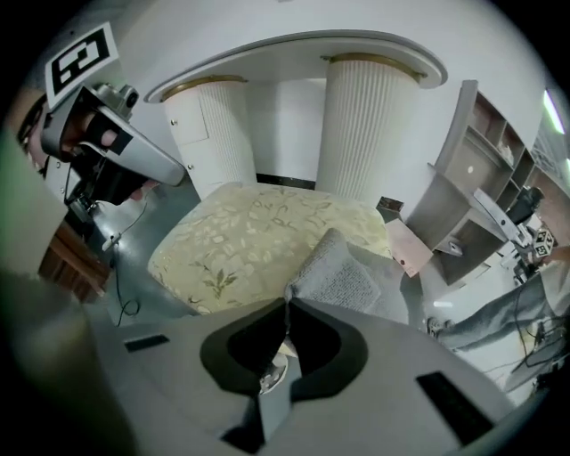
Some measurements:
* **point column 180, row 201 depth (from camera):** 41.0 in
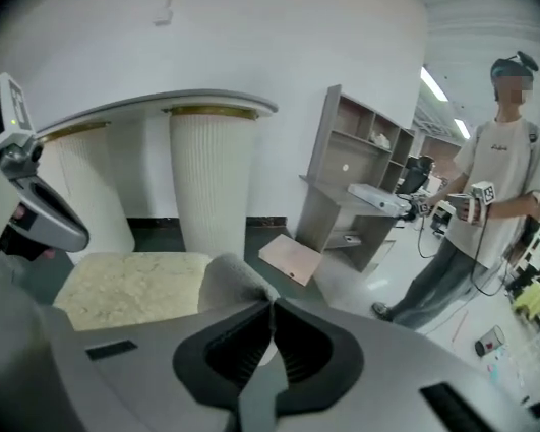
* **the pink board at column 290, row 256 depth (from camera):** 36.2 in
